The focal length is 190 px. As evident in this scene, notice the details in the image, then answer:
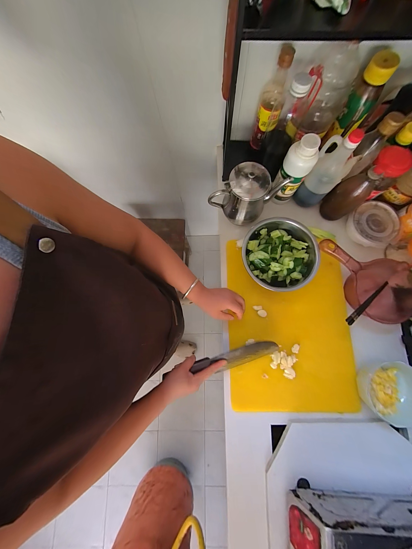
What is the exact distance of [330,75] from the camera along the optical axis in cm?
45.4

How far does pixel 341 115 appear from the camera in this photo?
487 mm

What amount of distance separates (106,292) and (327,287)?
566 millimetres

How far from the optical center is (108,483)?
1.140m

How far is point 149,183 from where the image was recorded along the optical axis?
2.714ft

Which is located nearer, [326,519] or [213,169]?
[326,519]

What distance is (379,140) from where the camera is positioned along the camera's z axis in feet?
1.372

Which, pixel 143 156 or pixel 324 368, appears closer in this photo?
pixel 324 368

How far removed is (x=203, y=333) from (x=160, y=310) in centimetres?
99.8

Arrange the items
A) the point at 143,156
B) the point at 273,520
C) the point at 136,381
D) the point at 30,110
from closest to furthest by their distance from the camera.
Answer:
1. the point at 136,381
2. the point at 273,520
3. the point at 30,110
4. the point at 143,156

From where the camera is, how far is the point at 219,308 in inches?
17.85

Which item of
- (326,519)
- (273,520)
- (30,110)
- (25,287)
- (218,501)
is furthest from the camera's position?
(218,501)

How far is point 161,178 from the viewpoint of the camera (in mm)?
803

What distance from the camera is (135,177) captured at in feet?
2.605

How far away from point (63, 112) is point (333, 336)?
0.998 m

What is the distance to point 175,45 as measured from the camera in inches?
19.83

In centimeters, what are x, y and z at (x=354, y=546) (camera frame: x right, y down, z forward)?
(27.3, 50.0, 34.7)

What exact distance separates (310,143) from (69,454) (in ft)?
2.172

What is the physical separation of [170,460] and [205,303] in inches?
52.12

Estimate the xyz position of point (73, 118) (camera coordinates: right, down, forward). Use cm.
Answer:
(-40.6, -47.7, 57.7)

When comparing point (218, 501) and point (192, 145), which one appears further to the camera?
point (218, 501)

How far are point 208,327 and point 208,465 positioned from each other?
816 millimetres

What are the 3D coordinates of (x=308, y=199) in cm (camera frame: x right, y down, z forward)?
(30.5, -22.2, 55.9)
